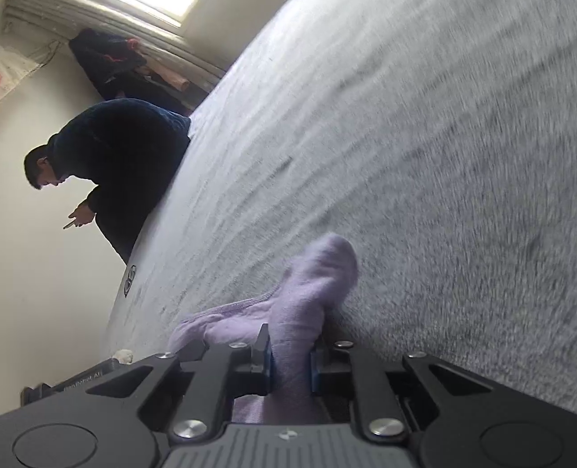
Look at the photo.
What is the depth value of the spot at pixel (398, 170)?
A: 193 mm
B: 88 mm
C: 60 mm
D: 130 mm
A

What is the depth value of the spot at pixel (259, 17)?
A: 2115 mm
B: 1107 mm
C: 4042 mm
A

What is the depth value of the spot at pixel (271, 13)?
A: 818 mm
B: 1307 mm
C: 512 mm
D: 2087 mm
D

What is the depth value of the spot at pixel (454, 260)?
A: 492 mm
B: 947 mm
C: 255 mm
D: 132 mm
D

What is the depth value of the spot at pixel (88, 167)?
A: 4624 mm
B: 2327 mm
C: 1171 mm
C

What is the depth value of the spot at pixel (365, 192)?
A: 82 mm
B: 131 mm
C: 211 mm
C

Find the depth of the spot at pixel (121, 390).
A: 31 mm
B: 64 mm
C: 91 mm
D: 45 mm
B

